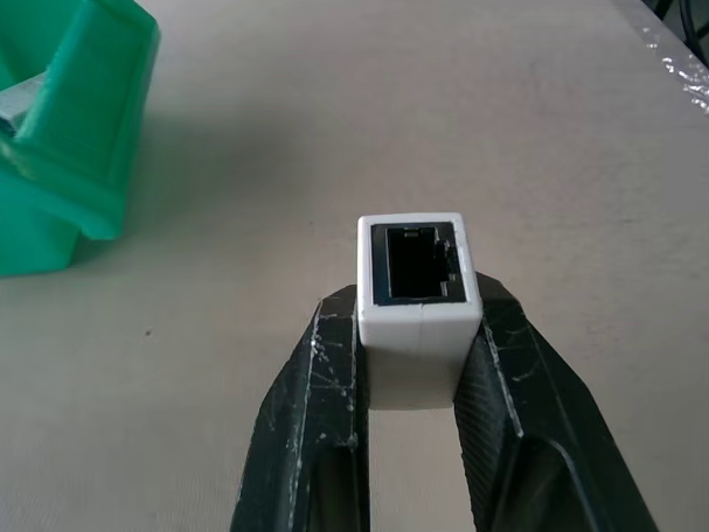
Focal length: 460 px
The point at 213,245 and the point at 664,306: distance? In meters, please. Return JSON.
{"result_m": 0.139}

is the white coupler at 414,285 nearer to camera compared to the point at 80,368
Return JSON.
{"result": true}

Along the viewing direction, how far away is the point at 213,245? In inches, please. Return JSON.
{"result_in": 5.8}

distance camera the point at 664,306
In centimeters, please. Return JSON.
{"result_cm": 13.4}

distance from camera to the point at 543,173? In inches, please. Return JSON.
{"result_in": 6.8}

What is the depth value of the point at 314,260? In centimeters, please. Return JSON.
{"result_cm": 14.4}

